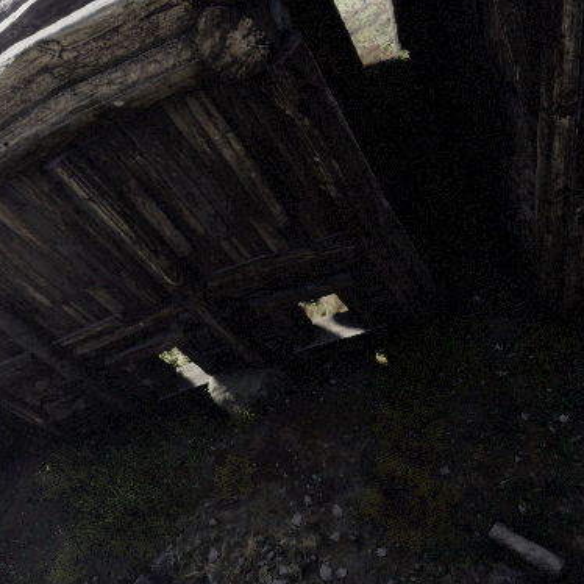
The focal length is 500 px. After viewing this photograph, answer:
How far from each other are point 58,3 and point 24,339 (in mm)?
4207

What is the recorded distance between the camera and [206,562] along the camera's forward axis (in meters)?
6.01

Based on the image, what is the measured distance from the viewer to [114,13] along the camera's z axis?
4.19 m

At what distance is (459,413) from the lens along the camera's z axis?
6.10 meters

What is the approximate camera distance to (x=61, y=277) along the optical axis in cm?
619

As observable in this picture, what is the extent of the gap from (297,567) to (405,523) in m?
1.37

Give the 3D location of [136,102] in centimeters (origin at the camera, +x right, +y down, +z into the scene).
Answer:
(-141, -169, 463)

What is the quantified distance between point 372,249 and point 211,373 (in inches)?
128

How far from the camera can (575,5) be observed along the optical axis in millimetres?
4016

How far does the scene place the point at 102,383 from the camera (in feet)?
24.9

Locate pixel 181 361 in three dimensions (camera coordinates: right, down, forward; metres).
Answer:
(-1.96, 1.26, 8.79)

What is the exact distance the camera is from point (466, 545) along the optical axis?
505 cm

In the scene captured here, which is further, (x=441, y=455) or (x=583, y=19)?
(x=441, y=455)

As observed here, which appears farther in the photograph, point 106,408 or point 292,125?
point 106,408

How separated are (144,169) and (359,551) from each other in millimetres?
4745

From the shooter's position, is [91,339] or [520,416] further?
[91,339]

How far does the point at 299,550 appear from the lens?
18.6ft

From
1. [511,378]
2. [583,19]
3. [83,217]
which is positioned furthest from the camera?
[511,378]

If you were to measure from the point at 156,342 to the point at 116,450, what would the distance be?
2.02 metres

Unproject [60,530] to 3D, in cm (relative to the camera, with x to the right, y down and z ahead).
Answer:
(-361, 372, 749)

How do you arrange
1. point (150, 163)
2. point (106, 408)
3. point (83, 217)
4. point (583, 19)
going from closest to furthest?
point (583, 19) → point (150, 163) → point (83, 217) → point (106, 408)

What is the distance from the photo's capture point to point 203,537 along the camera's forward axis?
6.26 meters

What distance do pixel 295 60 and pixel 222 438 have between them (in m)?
5.15
